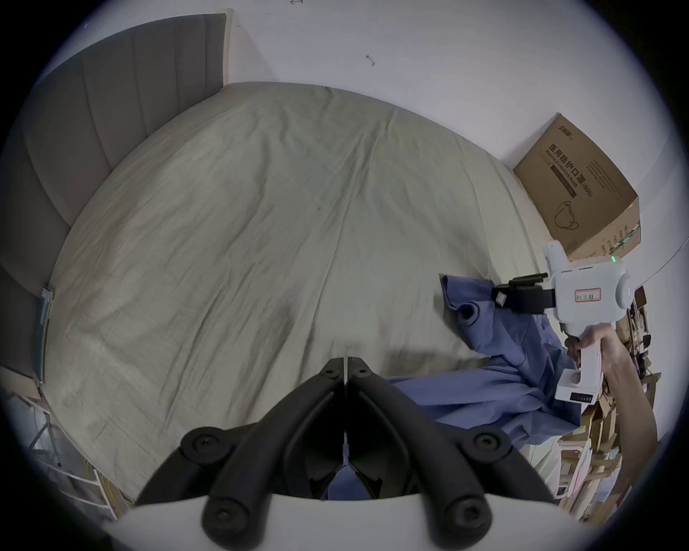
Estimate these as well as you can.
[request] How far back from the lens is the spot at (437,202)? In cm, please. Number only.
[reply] 33.8
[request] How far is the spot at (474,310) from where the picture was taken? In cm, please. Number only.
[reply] 22.1
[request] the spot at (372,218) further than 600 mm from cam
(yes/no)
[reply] No.
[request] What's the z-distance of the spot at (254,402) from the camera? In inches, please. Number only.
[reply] 5.8
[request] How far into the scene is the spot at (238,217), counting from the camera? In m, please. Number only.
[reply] 0.223
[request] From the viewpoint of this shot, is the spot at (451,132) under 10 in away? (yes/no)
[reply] No.
